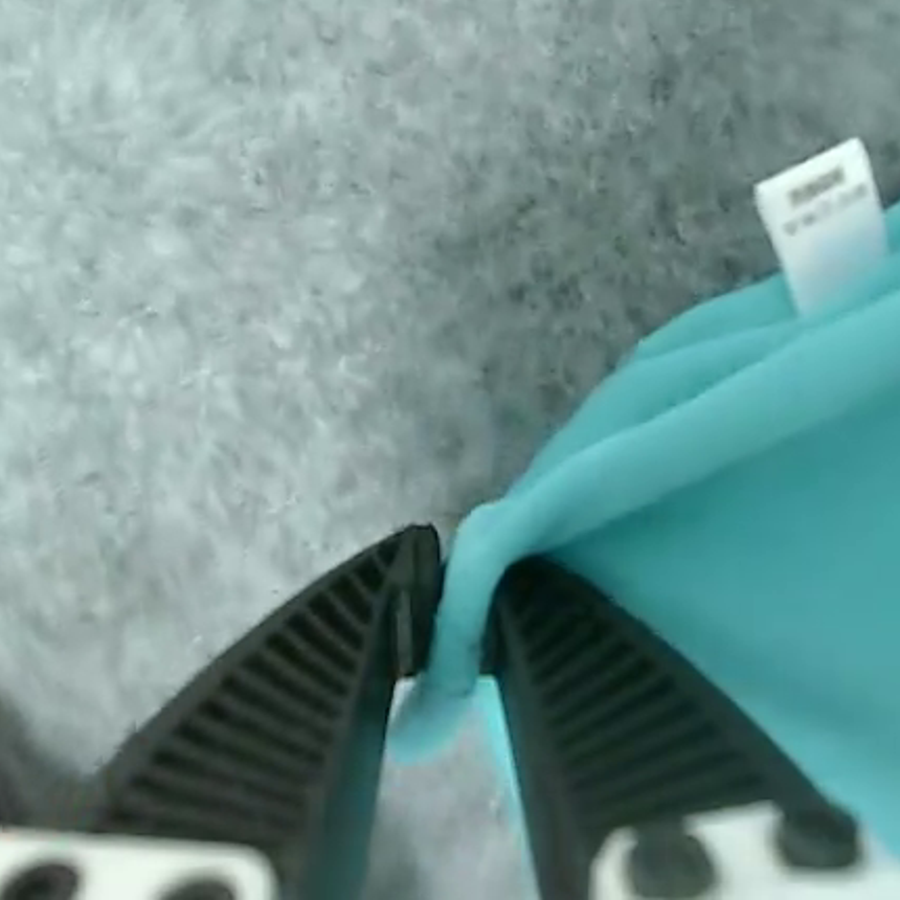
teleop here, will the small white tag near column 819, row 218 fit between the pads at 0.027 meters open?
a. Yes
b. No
a
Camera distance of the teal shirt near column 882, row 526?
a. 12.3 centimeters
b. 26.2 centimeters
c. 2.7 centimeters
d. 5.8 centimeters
a
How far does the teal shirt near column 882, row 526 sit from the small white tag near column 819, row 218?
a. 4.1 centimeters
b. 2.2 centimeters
a
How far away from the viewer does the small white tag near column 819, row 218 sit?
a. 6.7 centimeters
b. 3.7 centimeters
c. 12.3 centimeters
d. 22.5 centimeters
c
